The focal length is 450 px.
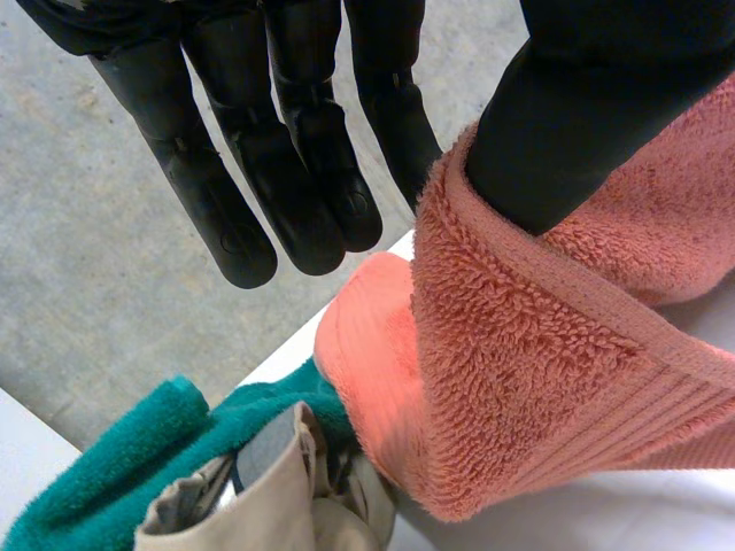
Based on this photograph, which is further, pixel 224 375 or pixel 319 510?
pixel 224 375

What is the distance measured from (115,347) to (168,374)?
3.08 inches

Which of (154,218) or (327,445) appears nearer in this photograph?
(327,445)

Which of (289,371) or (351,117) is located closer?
(289,371)

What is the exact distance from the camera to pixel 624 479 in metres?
0.19

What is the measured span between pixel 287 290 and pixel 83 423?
0.33 metres

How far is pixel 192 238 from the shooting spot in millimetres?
620

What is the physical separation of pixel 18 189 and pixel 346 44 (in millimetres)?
472

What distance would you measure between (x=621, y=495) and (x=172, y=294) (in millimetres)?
578

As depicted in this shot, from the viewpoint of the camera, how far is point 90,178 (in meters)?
0.57

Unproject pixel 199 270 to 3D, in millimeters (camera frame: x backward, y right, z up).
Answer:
(-628, -237, 13)

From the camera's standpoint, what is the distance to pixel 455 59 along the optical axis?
2.337 feet

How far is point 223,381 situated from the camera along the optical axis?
2.152 ft

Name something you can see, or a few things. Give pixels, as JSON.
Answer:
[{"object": "towel", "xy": [517, 380]}]

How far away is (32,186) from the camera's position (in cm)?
55.5

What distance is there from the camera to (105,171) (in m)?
0.58

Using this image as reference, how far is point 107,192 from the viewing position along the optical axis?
1.907 ft

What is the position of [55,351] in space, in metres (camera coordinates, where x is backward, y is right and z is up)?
(-0.584, -0.409, -0.095)
